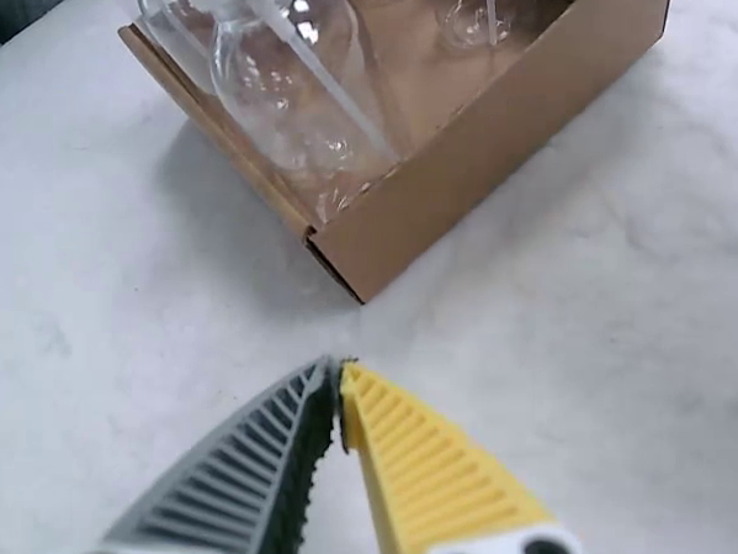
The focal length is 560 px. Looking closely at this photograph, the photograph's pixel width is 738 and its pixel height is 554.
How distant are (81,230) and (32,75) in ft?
0.555

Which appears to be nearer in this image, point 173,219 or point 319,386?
point 319,386

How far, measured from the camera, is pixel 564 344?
0.176 metres

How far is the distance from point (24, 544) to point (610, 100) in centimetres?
29.1

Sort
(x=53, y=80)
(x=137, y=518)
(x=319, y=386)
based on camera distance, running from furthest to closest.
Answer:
1. (x=53, y=80)
2. (x=319, y=386)
3. (x=137, y=518)

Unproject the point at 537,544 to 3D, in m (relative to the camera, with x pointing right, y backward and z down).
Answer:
(0.022, -0.075, 0.036)

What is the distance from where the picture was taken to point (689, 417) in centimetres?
15.4

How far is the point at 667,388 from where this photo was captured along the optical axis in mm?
159

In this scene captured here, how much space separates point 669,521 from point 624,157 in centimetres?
11.6

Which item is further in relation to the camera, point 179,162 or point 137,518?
point 179,162

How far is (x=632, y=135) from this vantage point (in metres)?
0.196

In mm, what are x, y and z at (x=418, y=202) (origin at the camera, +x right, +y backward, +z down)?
(17, -187, -25)

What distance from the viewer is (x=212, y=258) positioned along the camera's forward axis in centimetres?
25.9

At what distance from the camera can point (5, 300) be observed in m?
0.299

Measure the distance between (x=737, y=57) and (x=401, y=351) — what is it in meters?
0.158

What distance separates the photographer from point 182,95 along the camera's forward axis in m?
0.222

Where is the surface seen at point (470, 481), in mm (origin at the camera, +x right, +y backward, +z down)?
(17, -92, 34)

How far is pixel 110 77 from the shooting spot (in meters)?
0.354

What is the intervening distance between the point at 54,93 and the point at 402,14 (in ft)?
0.802

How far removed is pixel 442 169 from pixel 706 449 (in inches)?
4.36

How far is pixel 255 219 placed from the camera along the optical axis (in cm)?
25.8

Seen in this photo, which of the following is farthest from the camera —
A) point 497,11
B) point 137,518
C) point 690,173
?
point 497,11

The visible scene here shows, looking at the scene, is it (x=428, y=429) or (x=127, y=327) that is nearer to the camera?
(x=428, y=429)
